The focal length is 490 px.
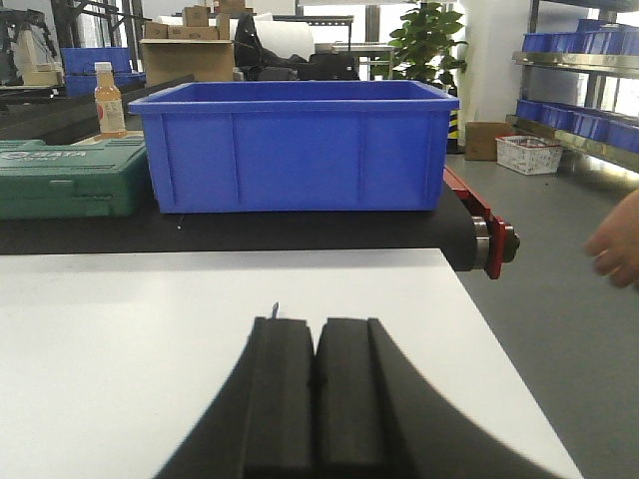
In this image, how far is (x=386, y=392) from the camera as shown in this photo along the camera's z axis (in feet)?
0.284

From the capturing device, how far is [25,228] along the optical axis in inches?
29.82

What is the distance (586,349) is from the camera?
173.4cm

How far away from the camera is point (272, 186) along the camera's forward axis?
759 mm

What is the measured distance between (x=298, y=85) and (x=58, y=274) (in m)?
0.580

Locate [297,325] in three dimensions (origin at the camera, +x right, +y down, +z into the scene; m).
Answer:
(-0.005, 0.023, 0.111)

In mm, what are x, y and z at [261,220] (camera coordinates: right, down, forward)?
(-90, -3, 773)

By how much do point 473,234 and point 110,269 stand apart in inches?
20.66

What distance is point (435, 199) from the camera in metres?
0.763

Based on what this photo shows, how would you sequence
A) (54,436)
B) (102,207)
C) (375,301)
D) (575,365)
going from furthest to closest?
(575,365)
(102,207)
(375,301)
(54,436)

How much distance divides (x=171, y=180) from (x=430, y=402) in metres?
0.721

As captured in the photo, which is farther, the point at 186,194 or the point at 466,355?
the point at 186,194

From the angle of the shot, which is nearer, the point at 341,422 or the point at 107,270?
the point at 341,422

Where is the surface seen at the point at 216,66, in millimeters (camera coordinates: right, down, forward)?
(-549, -833, 2670)

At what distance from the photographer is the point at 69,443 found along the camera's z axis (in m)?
0.392

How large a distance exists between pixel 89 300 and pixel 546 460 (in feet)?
1.684

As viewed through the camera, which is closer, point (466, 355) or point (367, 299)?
point (466, 355)

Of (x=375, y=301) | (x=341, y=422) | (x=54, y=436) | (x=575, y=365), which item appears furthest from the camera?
(x=575, y=365)

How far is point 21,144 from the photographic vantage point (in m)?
0.929

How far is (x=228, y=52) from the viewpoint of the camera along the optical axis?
265.5cm

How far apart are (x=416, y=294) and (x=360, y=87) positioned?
1.798 ft

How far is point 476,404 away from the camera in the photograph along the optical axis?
42.9 centimetres
